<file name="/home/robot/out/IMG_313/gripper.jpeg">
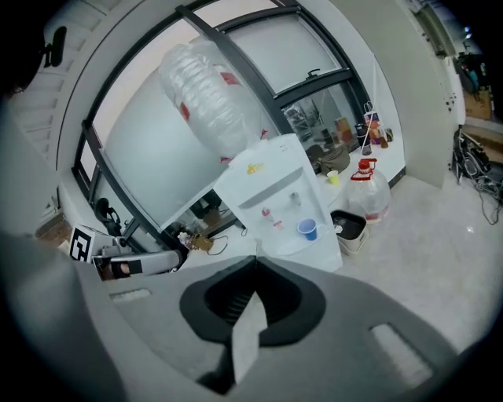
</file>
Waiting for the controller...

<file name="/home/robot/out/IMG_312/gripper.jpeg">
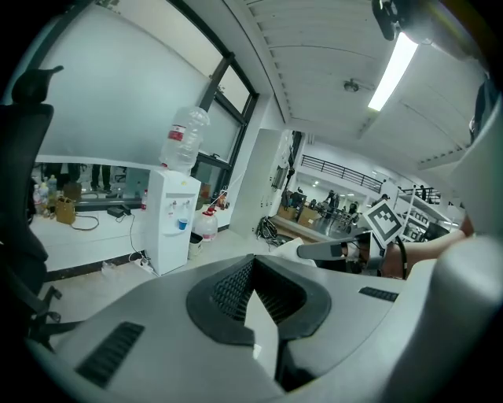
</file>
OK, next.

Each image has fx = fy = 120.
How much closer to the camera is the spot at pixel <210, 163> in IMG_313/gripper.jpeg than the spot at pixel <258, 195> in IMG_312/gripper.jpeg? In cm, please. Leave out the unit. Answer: 97.7
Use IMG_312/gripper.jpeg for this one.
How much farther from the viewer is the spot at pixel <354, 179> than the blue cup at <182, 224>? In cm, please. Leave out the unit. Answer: 559.8
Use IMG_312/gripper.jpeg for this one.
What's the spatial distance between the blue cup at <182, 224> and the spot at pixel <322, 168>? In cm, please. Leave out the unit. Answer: 866.2
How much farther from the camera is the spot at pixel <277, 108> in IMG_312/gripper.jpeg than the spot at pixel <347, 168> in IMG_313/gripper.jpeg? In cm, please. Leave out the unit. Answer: 147.3
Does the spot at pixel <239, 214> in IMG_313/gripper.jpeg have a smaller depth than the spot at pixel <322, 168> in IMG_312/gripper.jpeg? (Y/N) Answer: Y.
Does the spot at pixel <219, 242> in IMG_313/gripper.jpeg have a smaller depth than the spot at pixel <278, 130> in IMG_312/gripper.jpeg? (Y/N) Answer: Y.
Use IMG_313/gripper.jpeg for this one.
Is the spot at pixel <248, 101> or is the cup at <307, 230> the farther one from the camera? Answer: cup at <307, 230>
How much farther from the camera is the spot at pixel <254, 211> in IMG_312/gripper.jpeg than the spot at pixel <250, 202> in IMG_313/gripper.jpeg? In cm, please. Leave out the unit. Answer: 154.4
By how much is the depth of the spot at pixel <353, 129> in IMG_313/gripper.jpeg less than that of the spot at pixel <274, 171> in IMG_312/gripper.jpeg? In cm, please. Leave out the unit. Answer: 107.8
